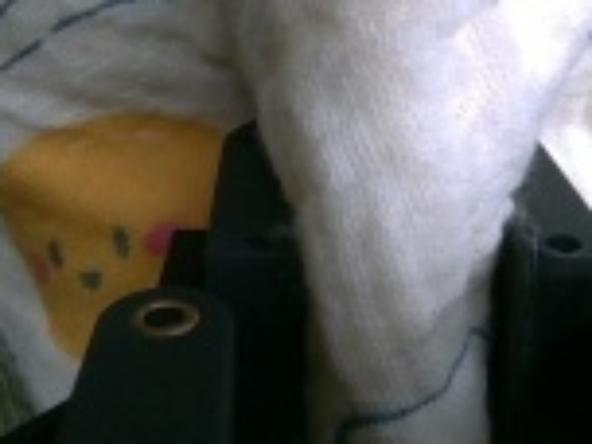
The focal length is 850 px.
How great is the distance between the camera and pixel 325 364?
8.2cm

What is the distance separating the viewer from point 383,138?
0.245 ft

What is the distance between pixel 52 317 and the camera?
102 mm

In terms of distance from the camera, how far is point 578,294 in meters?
0.076

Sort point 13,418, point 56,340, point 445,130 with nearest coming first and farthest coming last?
point 445,130 → point 56,340 → point 13,418

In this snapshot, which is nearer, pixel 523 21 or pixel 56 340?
pixel 523 21

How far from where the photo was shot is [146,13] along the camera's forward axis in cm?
8.7

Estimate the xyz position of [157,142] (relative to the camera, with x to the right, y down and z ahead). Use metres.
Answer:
(-0.015, -0.009, 0.094)

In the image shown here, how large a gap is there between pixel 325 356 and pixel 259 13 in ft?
0.109

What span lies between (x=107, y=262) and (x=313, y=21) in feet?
0.124

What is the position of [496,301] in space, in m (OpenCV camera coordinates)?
(0.019, 0.007, 0.081)

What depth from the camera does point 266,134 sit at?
83mm

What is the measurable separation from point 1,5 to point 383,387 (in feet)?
0.182

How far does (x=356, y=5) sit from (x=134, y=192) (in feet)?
0.113

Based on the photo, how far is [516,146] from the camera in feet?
0.257

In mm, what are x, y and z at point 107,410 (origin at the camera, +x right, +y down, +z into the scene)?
(-14, 13, 62)

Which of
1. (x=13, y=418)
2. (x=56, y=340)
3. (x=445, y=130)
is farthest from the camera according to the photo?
(x=13, y=418)

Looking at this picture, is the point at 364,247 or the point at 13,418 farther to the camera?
the point at 13,418

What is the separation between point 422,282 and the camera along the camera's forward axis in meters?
0.077

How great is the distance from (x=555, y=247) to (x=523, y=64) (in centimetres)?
1.7

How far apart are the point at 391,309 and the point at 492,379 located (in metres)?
0.014

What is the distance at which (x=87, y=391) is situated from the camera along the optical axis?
64mm

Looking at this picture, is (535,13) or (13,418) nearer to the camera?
(535,13)
